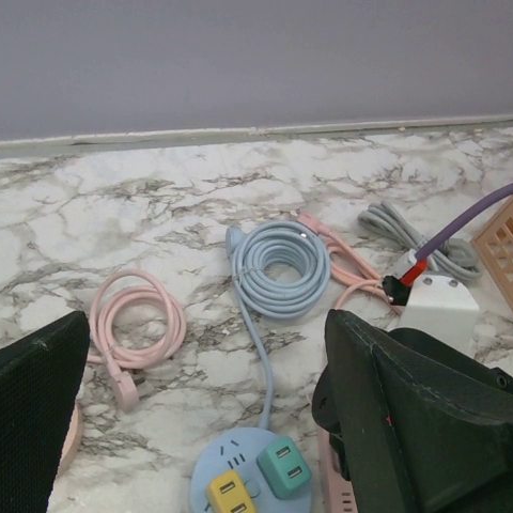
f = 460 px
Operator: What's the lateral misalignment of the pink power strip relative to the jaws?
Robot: 4.1 in right
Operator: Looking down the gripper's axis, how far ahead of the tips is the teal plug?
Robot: around 1.4 in
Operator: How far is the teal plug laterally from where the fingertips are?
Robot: 1.9 in right
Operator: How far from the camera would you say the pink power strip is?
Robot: around 16.4 in
